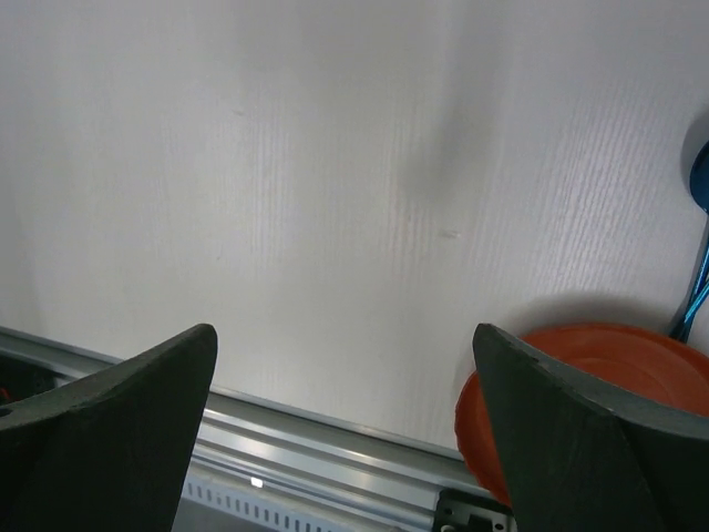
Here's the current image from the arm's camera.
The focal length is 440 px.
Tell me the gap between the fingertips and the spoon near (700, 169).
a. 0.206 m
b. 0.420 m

a

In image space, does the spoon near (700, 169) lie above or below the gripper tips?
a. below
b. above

b

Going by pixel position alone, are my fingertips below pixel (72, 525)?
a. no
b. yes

a

